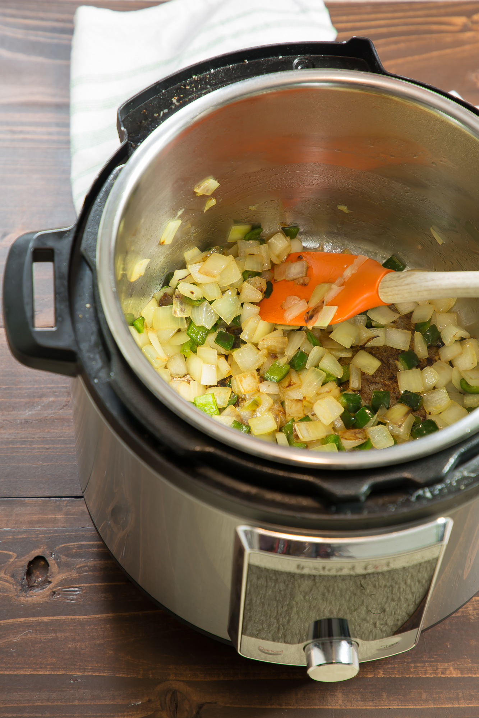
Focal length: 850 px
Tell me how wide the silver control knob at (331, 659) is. Best guess: 3.0 centimeters.
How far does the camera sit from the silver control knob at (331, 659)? I'd say 49.4 centimeters.
